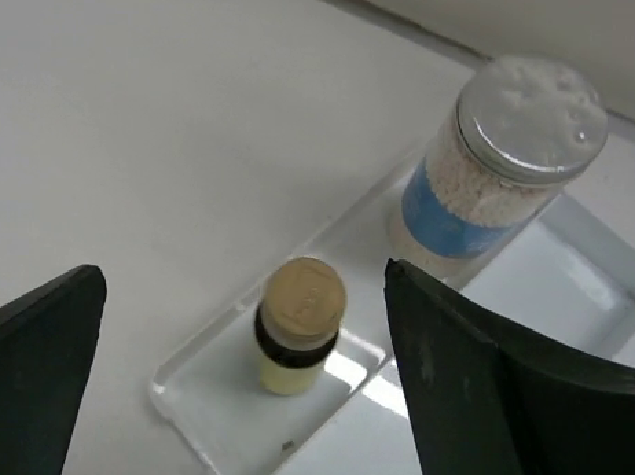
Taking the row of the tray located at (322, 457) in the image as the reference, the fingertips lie above it.
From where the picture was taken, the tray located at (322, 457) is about 0.298 metres away.
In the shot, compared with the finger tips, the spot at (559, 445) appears lower.
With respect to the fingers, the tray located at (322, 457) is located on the right.
